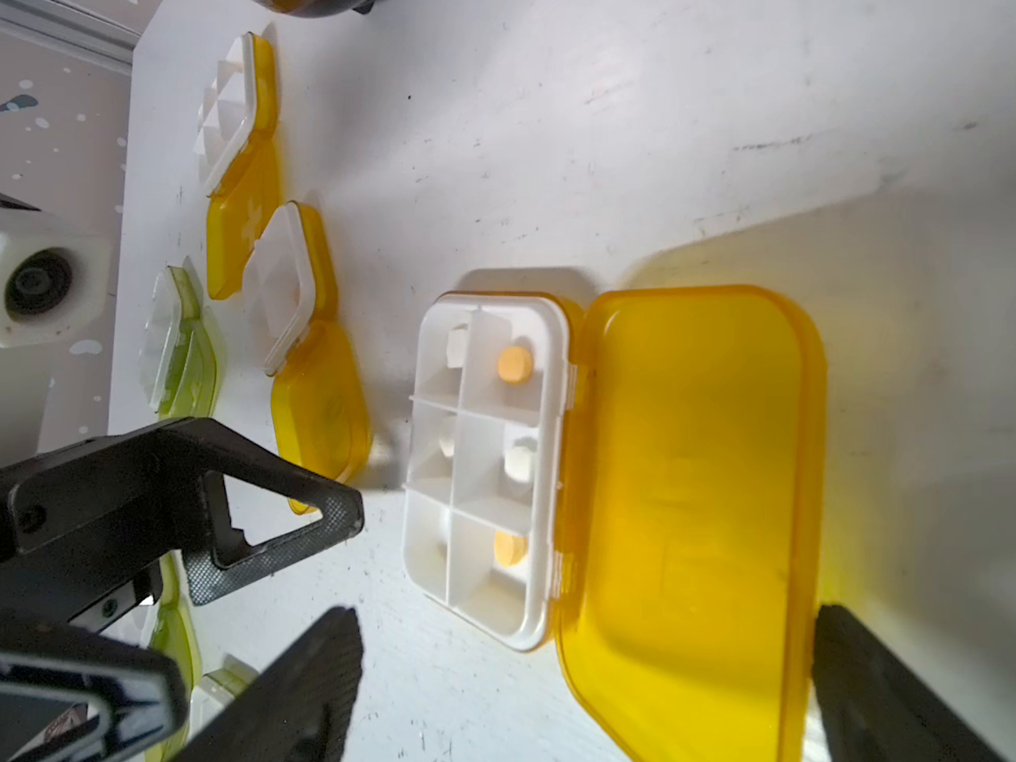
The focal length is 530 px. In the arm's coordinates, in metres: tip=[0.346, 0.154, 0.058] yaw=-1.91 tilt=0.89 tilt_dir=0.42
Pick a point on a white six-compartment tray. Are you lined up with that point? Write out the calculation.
White six-compartment tray: pixel (481, 454)
Where the gripper would land if lowered vertically: (692, 583)
Error right in the image ≈ -0.067 m
Error up in the image ≈ 0.025 m
Image right, in the arm's axes = (cos(yaw), sin(yaw)) = (cos(-1.91), sin(-1.91)) = (-0.333, -0.943)
Image up, in the arm's axes = (-sin(yaw), cos(yaw)) = (0.943, -0.333)
Move = error right × image right + error up × image up = -0.067 × (-0.333, -0.943) + 0.025 × (0.943, -0.333) = (0.046, 0.055) m
New position = tip + move = (0.346, 0.154) + (0.046, 0.055) = (0.392, 0.209) m
Length of the move = √(0.046² + 0.055²) = 0.072 m
Lined up (within 0.02 m)? 0.072 ≥ 0.02, so no
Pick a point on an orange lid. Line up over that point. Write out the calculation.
Orange lid: pixel (692, 480)
Where the gripper would land if lowered vertically: (692, 583)
Error right in the image ≈ 0.001 m
Error up in the image ≈ 0.023 m
Image right, in the arm's axes = (cos(yaw), sin(yaw)) = (cos(-1.91), sin(-1.91)) = (-0.333, -0.943)
Image up, in the arm's axes = (-sin(yaw), cos(yaw)) = (0.943, -0.333)
Move = error right × image right + error up × image up = 0.001 × (-0.333, -0.943) + 0.023 × (0.943, -0.333) = (0.021, -0.009) m
New position = tip + move = (0.346, 0.154) + (0.021, -0.009) = (0.367, 0.145) m
Length of the move = √(0.021² + (-0.009)²) = 0.023 m
Lined up before the move (within 0.02 m)? 0.023 ≥ 0.02, so no
